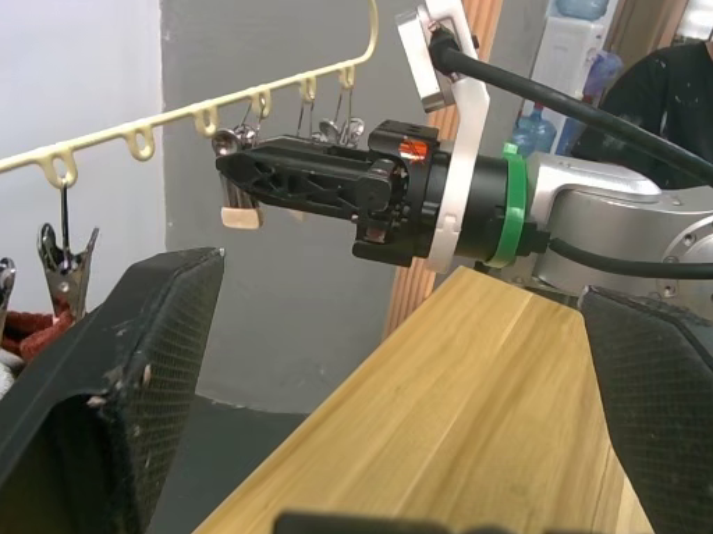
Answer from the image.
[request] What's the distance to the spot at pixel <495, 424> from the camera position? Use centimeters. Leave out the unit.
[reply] 44.2
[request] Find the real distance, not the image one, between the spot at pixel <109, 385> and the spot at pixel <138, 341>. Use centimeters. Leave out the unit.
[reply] 0.7
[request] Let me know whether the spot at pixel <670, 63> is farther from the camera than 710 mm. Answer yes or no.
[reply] Yes.
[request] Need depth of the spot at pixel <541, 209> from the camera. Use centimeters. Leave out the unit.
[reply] 21.7
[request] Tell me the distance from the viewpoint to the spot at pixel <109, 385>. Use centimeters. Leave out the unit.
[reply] 6.1
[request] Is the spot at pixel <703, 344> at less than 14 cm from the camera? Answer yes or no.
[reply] Yes.
